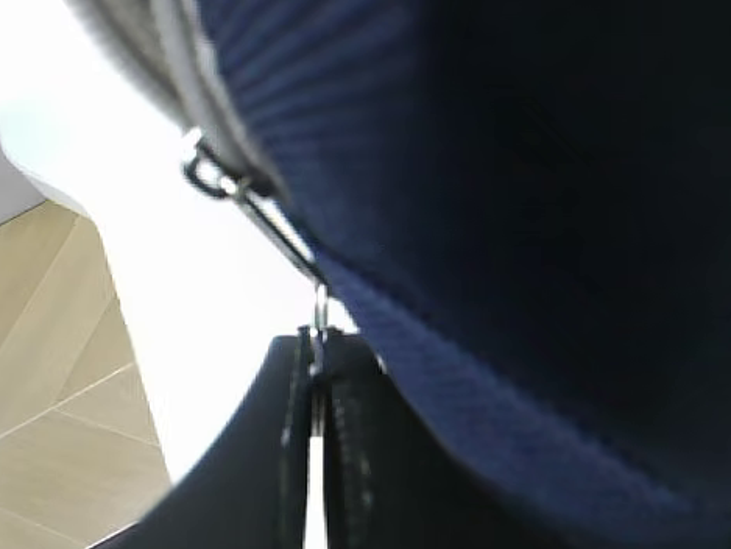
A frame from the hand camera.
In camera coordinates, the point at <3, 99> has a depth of 0.265 meters.
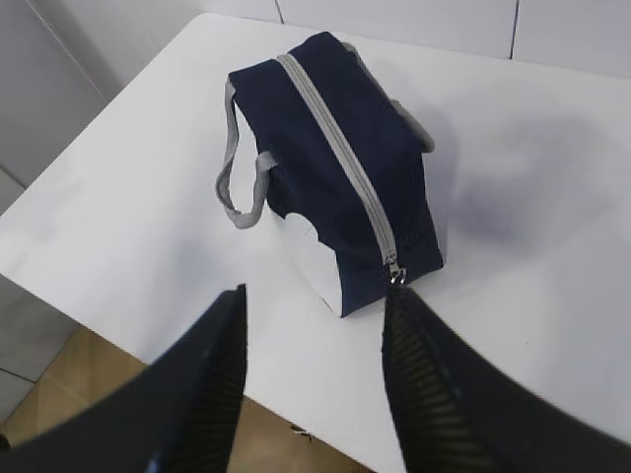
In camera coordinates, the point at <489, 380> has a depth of 0.078 meters.
